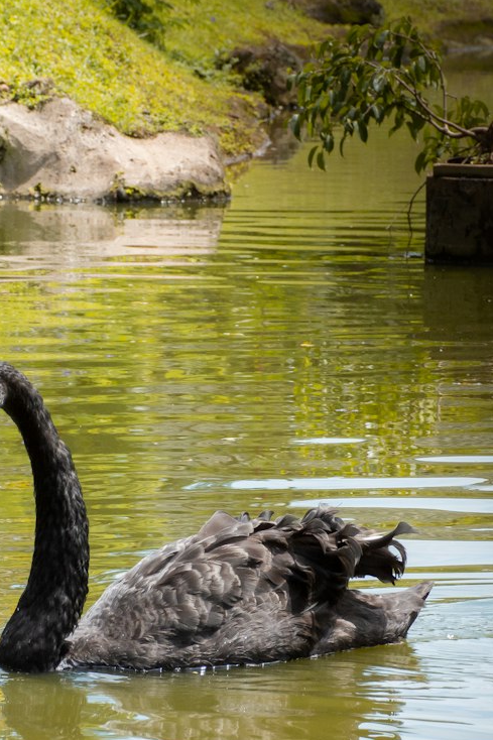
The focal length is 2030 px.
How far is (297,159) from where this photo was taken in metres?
20.4

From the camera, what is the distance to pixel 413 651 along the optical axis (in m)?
5.77

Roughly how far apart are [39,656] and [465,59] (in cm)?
2673

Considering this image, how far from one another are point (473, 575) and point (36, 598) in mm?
1511

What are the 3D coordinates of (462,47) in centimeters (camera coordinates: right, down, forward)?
(347, -517, 3286)

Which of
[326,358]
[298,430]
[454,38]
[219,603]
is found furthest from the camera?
[454,38]

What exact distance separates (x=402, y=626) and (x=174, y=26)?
19803 millimetres

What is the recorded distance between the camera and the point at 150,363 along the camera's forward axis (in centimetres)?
982

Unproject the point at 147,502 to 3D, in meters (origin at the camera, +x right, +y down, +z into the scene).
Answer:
(-0.35, 0.47, 7.19)

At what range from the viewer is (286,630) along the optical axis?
5.59 meters

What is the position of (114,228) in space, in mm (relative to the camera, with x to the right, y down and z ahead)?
(-994, -1065, 15358)

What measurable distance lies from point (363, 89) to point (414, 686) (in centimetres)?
845

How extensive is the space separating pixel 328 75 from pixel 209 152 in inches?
160

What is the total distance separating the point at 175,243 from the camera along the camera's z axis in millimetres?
14301

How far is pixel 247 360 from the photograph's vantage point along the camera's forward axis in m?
9.95

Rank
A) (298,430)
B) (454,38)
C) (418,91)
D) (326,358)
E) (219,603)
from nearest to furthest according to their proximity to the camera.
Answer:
(219,603), (298,430), (326,358), (418,91), (454,38)

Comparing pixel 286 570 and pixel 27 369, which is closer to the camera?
pixel 286 570

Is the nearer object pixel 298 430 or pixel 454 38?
pixel 298 430

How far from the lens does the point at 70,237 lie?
14728mm

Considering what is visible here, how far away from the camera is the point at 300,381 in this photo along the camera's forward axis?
945 centimetres

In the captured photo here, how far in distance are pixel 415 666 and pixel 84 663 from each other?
92cm

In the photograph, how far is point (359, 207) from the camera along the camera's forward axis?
54.2ft

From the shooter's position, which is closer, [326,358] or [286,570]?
[286,570]
